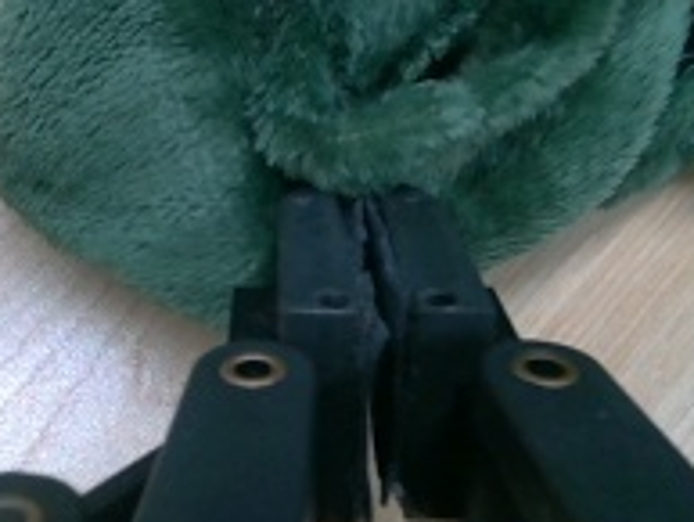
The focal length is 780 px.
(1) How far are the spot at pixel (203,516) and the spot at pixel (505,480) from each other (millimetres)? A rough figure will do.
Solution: ~29 mm.
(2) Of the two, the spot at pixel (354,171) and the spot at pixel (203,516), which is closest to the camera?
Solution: The spot at pixel (203,516).
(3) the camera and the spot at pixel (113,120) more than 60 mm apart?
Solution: Yes.
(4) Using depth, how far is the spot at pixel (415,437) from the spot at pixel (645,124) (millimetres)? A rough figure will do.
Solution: ~58 mm.
